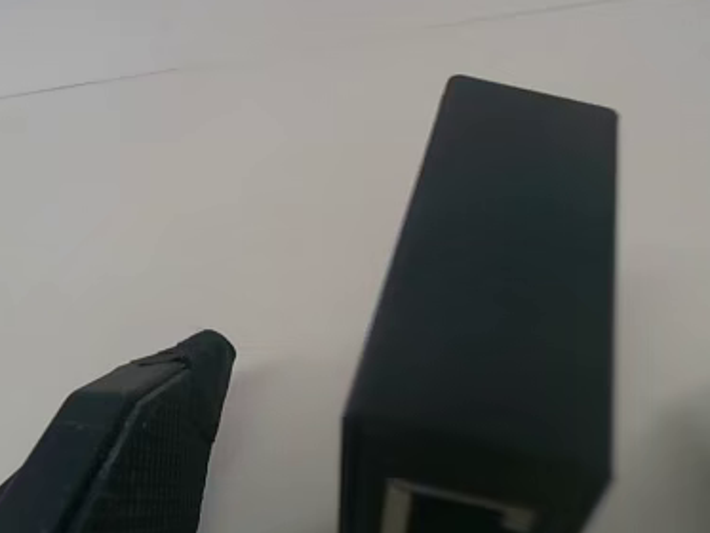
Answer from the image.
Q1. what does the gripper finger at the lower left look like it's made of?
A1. it looks like black plastic or rubber with a textured side.

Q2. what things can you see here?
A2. a black box, a gripper finger, a white surface

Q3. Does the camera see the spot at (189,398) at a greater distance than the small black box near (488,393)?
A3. Yes

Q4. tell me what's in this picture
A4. a long black box with a light-edged opening or marking on its near end sits on a pale surface, with a dark gripper finger off to the left.

